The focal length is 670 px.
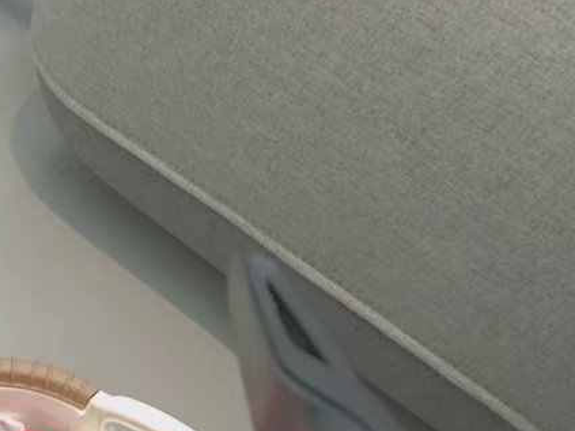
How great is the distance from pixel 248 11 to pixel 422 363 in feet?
0.730

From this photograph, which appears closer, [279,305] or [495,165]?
[279,305]

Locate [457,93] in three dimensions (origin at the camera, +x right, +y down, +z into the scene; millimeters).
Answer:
(72, -54, 330)

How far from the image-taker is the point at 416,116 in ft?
1.114

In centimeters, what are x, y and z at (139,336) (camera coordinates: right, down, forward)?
(-10.2, 8.6, 46.3)

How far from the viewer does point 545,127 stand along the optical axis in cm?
32.6

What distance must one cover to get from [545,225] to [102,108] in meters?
0.248

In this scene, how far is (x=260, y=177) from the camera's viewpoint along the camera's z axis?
0.388m

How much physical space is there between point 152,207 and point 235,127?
0.351 feet

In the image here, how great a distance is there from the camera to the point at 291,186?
38.3 cm

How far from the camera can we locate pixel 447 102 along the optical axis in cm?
33.2

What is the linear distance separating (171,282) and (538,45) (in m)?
0.293

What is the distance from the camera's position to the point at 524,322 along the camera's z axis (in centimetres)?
37.2

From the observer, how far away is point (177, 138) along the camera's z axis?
400mm

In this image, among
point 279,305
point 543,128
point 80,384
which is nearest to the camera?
point 279,305

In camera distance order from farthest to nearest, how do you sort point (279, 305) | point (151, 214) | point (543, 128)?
point (151, 214) > point (543, 128) > point (279, 305)

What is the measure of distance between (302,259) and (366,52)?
0.127 meters

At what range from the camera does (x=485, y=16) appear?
31.8cm

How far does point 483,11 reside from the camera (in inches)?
12.51

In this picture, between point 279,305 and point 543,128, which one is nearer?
point 279,305

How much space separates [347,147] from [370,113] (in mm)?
21

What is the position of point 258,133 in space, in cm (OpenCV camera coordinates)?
(-1.6, -4.5, 37.5)
